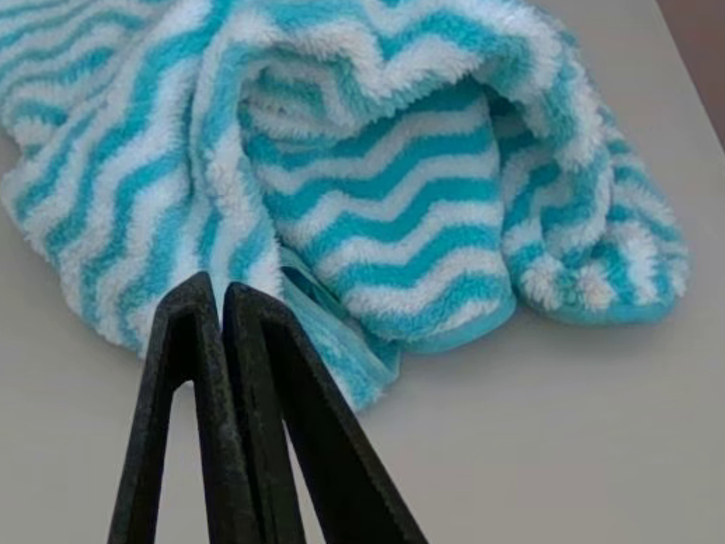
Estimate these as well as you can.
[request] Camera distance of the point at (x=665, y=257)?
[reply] ~13.4 in
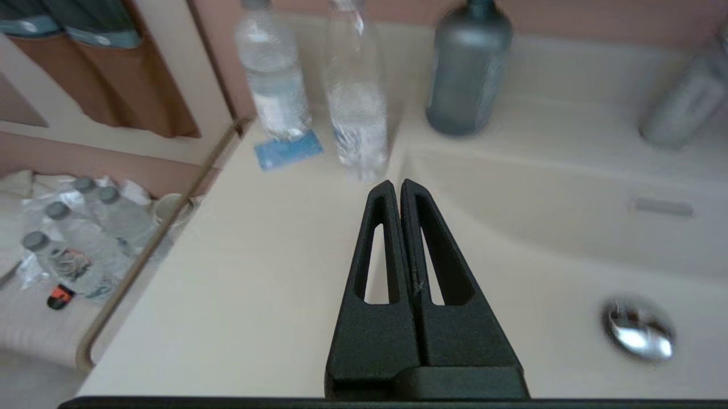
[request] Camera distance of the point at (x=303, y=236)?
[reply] ~16.9 in
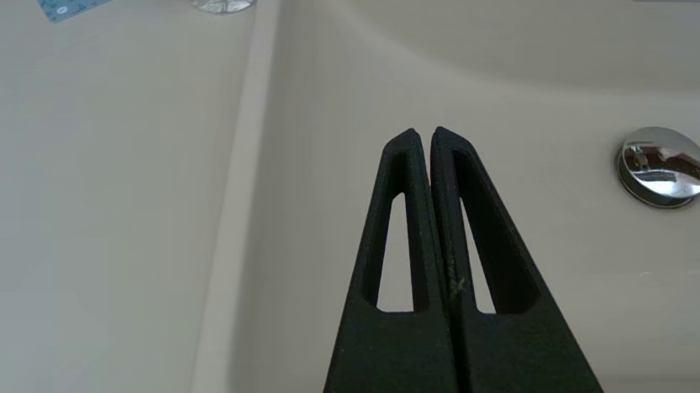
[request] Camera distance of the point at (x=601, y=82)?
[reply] ~17.7 in
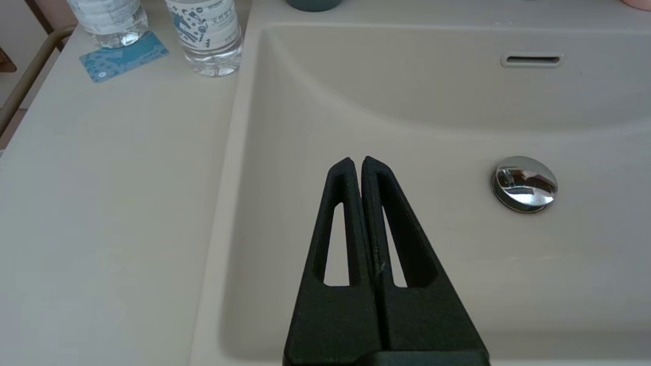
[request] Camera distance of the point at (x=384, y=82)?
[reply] ~17.1 in
